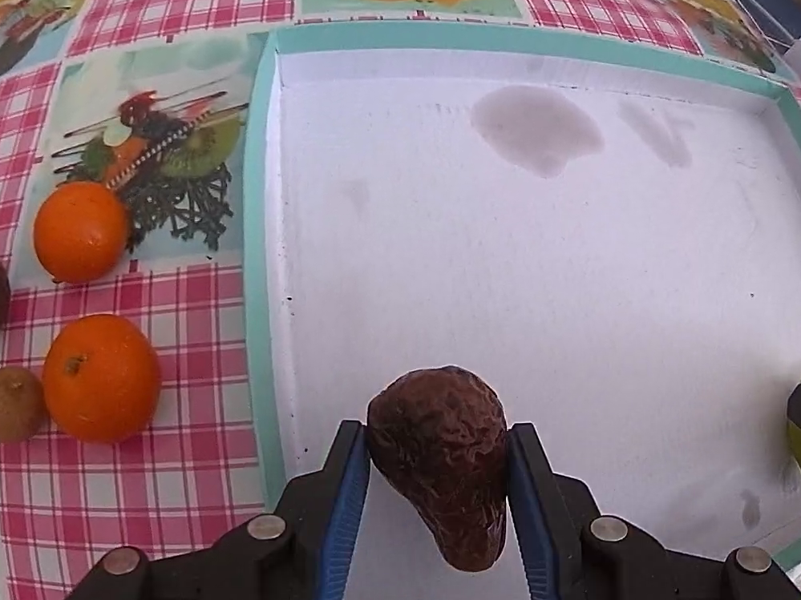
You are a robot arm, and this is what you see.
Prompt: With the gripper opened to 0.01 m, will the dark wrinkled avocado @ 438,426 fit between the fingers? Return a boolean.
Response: False

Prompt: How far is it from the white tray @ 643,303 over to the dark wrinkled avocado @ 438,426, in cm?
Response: 11.4 cm

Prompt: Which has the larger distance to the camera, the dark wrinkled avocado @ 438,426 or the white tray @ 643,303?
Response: The white tray

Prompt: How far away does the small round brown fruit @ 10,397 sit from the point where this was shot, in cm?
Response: 10.9 cm

